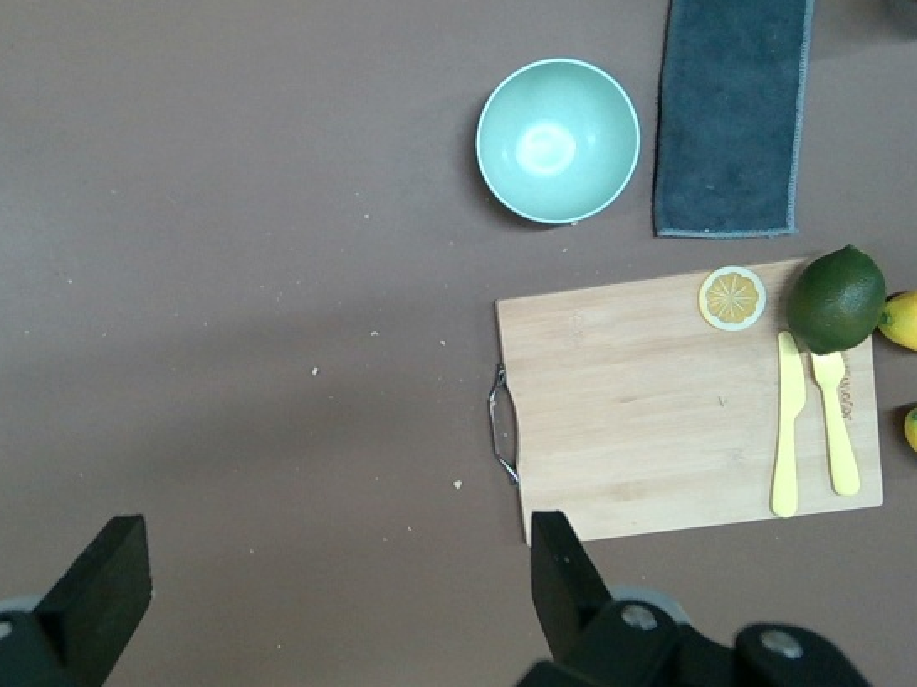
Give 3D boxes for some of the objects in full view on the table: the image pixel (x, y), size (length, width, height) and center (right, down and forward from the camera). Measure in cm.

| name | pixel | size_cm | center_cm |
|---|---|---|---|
| turquoise bowl | [558, 140] | [13.0, 13.0, 4.1] | [8.2, -17.2, 55.9] |

